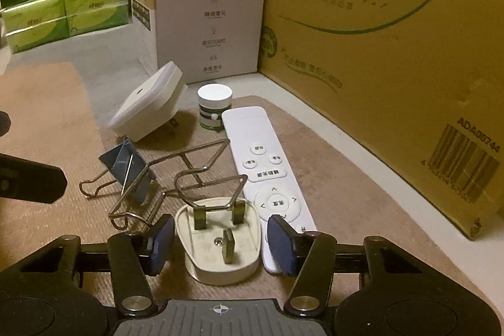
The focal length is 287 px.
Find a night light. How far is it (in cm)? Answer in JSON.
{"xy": [148, 107], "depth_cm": 20.9}
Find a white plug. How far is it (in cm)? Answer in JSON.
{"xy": [221, 245], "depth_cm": 14.7}
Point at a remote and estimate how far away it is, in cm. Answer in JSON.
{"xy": [261, 163], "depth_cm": 20.5}
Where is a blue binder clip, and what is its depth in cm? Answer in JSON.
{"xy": [127, 164], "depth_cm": 17.2}
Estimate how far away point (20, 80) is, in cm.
34.5
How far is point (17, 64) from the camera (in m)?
0.40
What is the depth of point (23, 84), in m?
0.33
